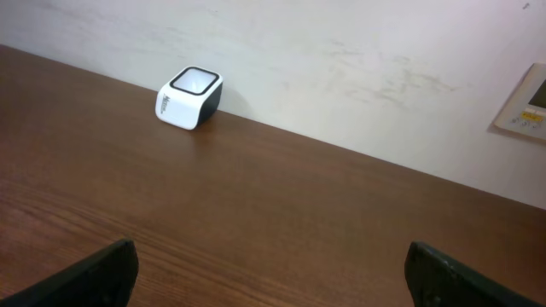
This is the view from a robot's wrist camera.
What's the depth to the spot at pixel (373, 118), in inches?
Roughly 23.0 inches
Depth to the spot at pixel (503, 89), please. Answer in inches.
Roughly 20.0 inches
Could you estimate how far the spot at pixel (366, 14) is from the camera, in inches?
Roughly 19.8 inches
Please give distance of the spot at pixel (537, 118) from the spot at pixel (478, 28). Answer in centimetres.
Roughly 20.5 centimetres
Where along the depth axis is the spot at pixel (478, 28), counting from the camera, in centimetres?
Roughly 47.6 centimetres
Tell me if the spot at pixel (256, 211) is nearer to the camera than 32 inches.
Yes
